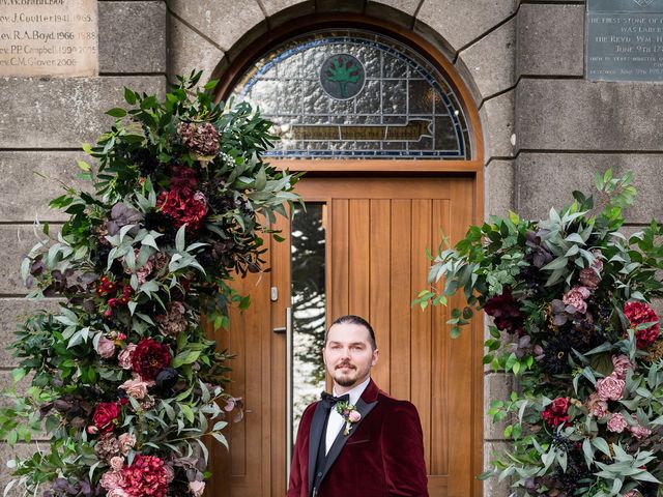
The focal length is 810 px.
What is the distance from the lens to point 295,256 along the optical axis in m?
5.02

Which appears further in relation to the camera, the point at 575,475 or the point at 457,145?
the point at 457,145

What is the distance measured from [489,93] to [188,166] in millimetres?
2086

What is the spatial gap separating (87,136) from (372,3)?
1.86 metres

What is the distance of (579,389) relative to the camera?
3771 millimetres

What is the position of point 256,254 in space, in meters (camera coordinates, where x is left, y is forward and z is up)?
(0.36, 3.91, -0.03)

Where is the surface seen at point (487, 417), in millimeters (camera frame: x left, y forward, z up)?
(-912, 4750, -991)

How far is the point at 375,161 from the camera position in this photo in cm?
498

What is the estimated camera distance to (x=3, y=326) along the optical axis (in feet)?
15.0

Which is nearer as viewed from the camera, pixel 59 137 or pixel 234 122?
pixel 234 122

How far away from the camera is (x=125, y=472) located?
3.36 meters

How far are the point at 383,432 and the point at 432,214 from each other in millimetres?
2006

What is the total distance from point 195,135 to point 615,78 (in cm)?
260

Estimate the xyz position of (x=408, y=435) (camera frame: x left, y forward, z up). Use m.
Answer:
(-0.31, 3.29, -0.76)

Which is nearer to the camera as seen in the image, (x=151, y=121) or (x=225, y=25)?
(x=151, y=121)

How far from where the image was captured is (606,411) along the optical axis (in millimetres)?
3652

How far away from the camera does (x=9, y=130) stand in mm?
4648

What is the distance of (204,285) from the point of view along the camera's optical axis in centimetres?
378

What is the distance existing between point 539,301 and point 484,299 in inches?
11.4

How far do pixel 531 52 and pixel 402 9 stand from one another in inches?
31.9

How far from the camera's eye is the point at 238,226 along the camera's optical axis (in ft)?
12.6
